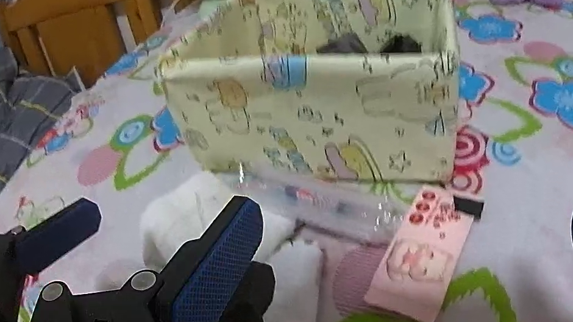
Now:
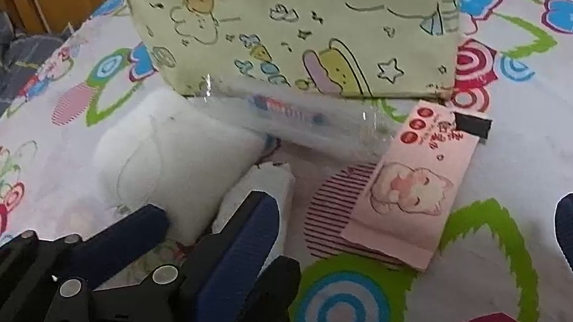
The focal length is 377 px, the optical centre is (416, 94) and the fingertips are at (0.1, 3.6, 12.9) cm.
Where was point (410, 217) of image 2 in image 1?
[419, 283]
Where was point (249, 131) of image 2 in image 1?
[282, 216]
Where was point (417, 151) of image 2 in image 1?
[424, 230]
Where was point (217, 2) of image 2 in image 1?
[250, 100]
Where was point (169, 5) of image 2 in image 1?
[205, 98]
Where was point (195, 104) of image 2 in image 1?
[230, 184]
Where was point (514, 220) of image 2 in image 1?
[502, 284]
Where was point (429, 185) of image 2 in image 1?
[434, 258]
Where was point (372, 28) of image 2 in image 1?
[385, 128]
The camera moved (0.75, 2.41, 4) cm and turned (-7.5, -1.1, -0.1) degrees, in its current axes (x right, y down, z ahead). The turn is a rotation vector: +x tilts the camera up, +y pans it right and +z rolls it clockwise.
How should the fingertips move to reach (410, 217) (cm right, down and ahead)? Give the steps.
Same point in image 1: (419, 283)
Lens distortion: large, but it mostly cancels out here
Corrected for the turn = (419, 283) rotated by (7.5, 1.1, 0.1) degrees = (426, 225)
Shift in x = 426 - 410 = 16 px
Pixels from centre = 426 - 416 = 10 px
Depth = (focal length * move right - pixels from centre * move ahead) / shift = (377 * 0.75 - 10 * 4) / 16 = (282.75 - 40) / 16 = 242.75 / 16 = 15.2 cm
Right of the camera ≈ -0.2 cm
Down from the camera ≈ 5.2 cm
Offset = (right, down, depth) - fingertips = (-0.2, 5.2, 15.2) - (0.1, 3.6, 12.9) = (-0.3, 1.6, 2.3) cm
Between the fingers? no
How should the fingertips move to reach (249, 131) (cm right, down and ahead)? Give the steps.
Same point in image 1: (282, 216)
Lens distortion: large, but it mostly cancels out here
Corrected for the turn = (282, 216) rotated by (7.5, 1.1, 0.1) degrees = (294, 163)
Shift in x = 294 - 249 = 45 px
Pixels from centre = 294 - 416 = -122 px
Depth = (focal length * move right - pixels from centre * move ahead) / shift = (377 * 0.75 - (-122) * 4) / 45 = (282.75 - (-488)) / 45 = 770.75 / 45 = 17.1 cm
Right of the camera ≈ -8.2 cm
Down from the camera ≈ 1.8 cm
Offset = (right, down, depth) - fingertips = (-8.2, 1.8, 17.1) - (0.1, 3.6, 12.9) = (-8.3, -1.8, 4.2) cm
Between the fingers? no
